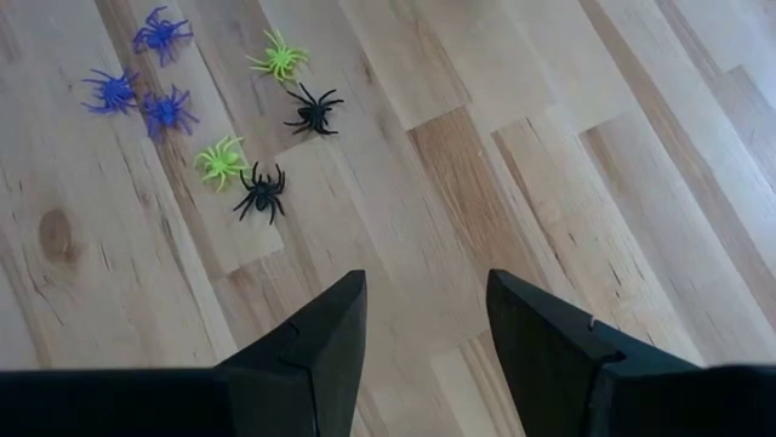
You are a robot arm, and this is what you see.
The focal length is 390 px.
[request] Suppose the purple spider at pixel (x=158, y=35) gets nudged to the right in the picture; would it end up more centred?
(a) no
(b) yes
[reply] b
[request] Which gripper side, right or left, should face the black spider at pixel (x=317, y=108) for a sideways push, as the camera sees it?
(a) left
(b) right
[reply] a
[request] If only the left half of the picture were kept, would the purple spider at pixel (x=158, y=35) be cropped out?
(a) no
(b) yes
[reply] a
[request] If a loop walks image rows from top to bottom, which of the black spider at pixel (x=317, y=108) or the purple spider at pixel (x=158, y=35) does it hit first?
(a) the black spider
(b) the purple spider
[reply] b
